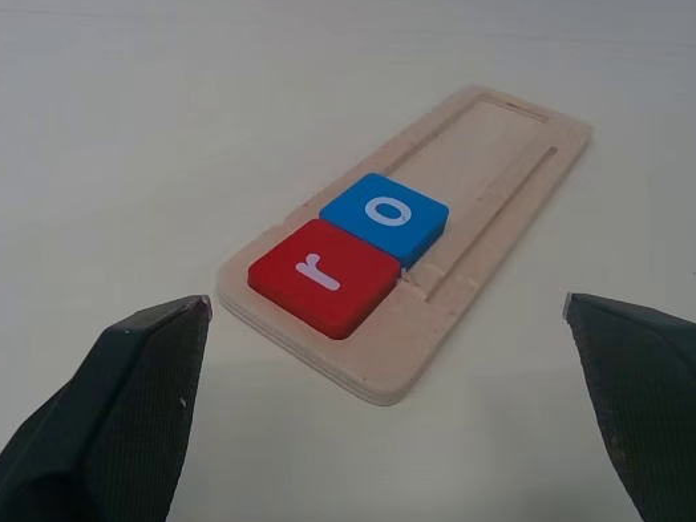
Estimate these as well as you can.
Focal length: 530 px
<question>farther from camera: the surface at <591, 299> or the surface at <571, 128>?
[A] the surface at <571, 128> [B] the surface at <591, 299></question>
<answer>A</answer>
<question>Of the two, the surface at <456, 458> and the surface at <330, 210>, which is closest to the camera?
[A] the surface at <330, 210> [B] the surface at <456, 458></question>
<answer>B</answer>
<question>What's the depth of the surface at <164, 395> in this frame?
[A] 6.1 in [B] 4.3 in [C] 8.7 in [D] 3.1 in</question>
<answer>D</answer>
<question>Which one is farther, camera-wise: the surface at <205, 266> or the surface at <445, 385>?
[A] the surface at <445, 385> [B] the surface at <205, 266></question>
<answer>B</answer>
